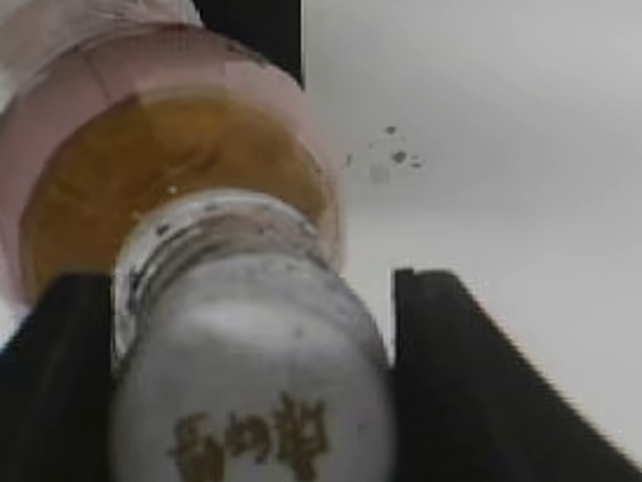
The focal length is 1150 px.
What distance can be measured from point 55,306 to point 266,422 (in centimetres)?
2.2

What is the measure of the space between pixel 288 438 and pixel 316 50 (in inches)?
10.19

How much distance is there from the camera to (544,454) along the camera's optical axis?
86 mm

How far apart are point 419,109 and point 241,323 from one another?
269mm

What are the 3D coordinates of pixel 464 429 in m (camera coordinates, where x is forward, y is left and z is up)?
(0.090, -0.011, -0.014)

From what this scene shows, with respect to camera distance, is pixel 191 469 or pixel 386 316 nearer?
pixel 191 469

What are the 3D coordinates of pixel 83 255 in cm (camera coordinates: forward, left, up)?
(16.1, 3.3, -0.2)

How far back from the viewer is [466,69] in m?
0.366

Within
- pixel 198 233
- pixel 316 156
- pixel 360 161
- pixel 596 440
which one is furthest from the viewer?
pixel 360 161

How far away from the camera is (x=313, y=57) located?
1.159 feet

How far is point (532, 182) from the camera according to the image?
381 millimetres

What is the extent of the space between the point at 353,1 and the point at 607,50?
8.7cm

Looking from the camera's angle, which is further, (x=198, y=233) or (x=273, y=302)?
(x=198, y=233)

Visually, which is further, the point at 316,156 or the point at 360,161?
the point at 360,161

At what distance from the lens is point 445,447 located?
0.094 metres

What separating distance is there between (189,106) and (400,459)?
0.069m

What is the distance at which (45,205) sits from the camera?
0.532 ft

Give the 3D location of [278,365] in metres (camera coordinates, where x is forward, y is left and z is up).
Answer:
(0.104, 0.004, -0.011)

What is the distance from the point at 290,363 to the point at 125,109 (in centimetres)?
6.9

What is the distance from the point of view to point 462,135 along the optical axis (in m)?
0.372

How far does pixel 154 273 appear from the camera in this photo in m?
0.125

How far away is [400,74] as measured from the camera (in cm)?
36.1

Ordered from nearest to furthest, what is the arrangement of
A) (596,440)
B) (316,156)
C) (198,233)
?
(596,440) < (198,233) < (316,156)
